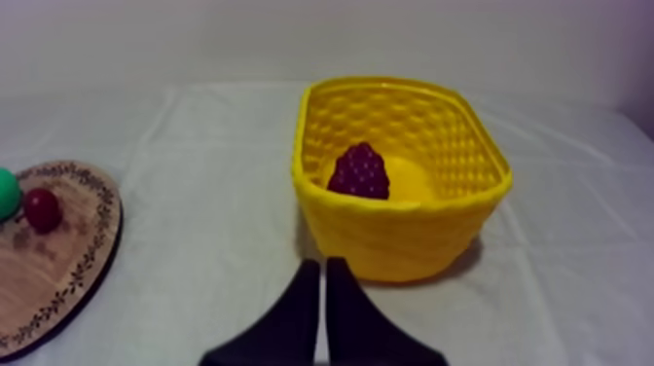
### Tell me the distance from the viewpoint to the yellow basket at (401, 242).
~27.0 cm

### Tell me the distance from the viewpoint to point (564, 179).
~44.6 cm

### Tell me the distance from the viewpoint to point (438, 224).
~25.8 cm

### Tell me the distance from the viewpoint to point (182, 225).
~36.7 cm

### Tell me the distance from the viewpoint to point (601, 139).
~53.5 cm

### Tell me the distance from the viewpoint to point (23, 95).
~60.3 cm

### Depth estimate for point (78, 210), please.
~35.9 cm

